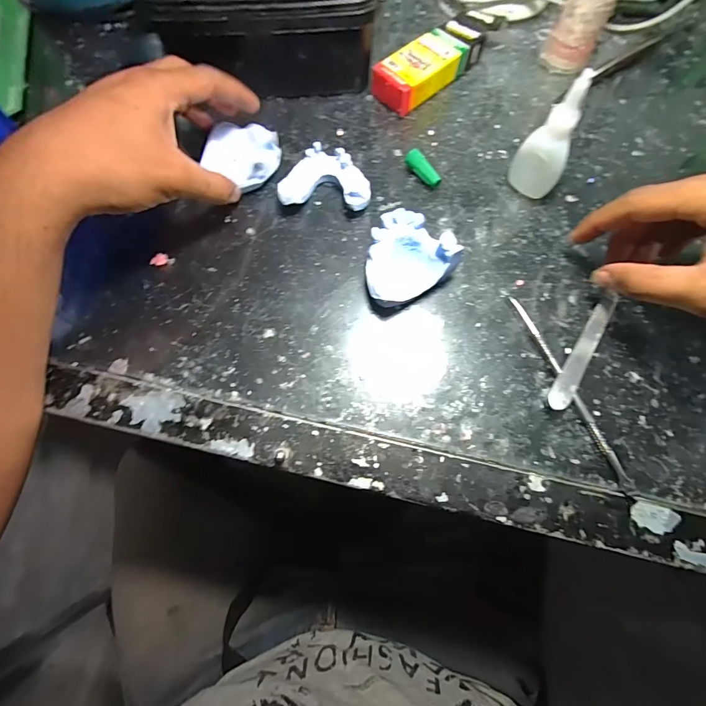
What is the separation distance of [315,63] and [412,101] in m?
0.09

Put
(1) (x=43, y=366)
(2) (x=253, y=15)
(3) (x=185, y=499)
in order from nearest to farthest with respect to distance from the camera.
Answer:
(1) (x=43, y=366) < (2) (x=253, y=15) < (3) (x=185, y=499)

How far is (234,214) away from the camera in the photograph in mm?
297

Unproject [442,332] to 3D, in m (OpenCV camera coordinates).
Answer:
(0.062, -0.014, 0.263)

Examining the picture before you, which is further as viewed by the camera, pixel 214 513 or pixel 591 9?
pixel 214 513

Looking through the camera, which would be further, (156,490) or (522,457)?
(156,490)

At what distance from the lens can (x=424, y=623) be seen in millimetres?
491

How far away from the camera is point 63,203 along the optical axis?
0.657ft

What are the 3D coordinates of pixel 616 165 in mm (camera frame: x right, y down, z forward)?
(214, -153, 310)

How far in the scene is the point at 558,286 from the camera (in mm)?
273

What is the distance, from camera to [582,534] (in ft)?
0.72

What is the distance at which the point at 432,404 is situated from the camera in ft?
0.81

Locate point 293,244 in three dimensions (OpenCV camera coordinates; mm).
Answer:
(-45, -82, 288)

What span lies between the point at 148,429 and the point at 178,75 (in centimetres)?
22.1

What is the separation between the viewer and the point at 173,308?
0.27 m

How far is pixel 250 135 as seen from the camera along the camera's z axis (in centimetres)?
30.4

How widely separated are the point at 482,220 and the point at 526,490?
0.641 ft

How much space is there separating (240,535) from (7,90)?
20.73 inches

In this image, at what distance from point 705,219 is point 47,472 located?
1.30 m

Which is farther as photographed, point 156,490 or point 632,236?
point 156,490

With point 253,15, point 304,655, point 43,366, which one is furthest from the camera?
point 304,655

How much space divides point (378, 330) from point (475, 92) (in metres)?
0.25

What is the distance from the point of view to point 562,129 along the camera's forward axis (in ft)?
0.82
